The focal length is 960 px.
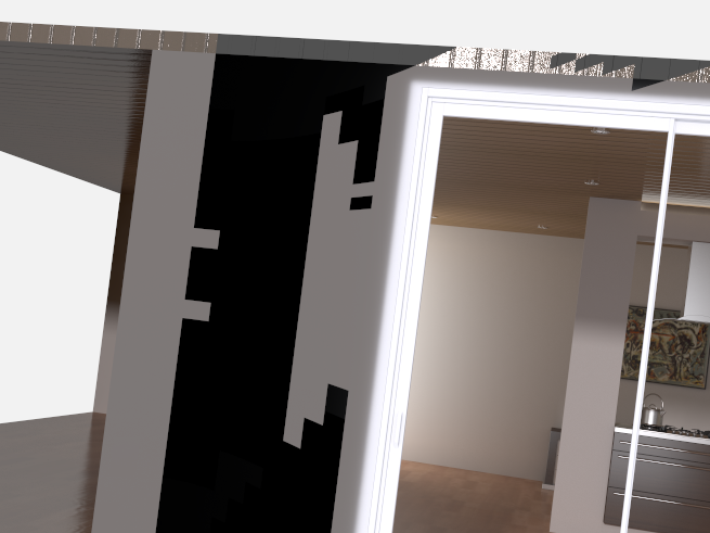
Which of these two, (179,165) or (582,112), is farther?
(179,165)

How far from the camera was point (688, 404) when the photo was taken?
404 inches

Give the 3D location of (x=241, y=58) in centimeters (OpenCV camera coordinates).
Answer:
(-56, -103, 481)

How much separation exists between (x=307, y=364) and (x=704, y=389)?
6.90 metres

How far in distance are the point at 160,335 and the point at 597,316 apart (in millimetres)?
4110

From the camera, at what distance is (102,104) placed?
6.48 metres

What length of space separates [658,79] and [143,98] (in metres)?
3.22

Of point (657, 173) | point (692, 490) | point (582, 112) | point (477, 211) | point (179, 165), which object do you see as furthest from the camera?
point (477, 211)

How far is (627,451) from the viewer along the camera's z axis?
7.47 metres

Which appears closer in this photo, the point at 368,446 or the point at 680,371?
the point at 368,446

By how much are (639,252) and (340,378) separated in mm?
6754

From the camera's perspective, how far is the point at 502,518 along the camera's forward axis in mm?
7948

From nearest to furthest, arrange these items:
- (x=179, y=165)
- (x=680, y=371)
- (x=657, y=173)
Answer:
(x=179, y=165) < (x=657, y=173) < (x=680, y=371)

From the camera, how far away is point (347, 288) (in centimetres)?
460

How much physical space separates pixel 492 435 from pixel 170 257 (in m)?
6.63

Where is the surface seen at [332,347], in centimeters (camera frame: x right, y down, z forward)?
(-11, 39, 459)

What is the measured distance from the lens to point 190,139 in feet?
15.9

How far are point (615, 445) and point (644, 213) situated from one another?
1847mm

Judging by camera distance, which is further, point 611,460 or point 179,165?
point 611,460

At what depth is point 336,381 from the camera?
4.57 m

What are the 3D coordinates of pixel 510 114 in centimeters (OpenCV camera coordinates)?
(72, -71, 453)

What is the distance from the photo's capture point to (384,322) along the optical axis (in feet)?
14.9

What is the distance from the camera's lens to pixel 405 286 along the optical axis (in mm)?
4559
